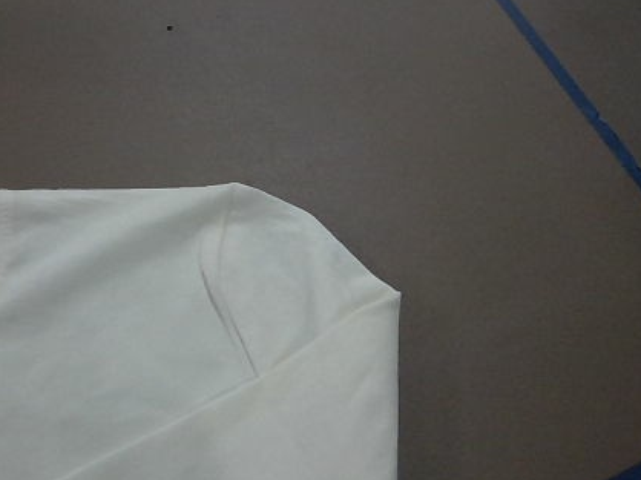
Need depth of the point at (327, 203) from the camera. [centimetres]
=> It's roughly 37.2 cm from the lens.
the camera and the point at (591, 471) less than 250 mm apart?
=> no
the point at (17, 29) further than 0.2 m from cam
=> yes
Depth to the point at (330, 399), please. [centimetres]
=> Roughly 32.0 cm.
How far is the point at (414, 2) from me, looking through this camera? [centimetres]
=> Depth: 45.3 cm.
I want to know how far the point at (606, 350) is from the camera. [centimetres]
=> Roughly 34.7 cm from the viewpoint.
